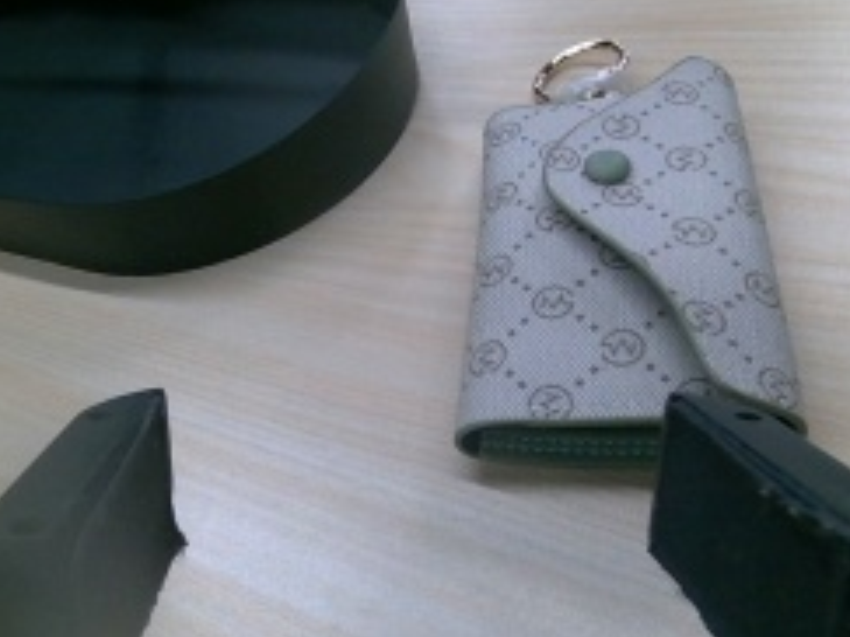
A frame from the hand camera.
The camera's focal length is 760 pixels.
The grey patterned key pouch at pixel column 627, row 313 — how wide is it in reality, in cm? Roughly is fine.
Approx. 6 cm.

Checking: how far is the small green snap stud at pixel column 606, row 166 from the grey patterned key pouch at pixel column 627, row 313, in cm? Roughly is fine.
Approx. 4 cm.

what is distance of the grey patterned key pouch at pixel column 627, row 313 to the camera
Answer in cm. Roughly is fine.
Approx. 16 cm.

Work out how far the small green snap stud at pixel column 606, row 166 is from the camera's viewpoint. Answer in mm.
Approx. 172 mm.

